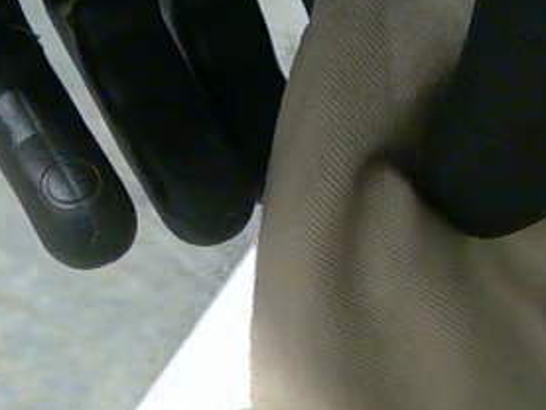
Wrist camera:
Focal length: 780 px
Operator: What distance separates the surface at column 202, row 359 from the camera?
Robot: 0.643 m
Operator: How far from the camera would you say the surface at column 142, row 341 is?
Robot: 0.672 m
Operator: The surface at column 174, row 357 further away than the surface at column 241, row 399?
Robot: yep
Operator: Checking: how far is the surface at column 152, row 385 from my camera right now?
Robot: 0.673 m
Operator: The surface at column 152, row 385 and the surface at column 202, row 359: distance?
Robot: 0.062 m
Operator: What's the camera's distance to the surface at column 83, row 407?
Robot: 0.655 m
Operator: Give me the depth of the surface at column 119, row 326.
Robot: 0.665 m
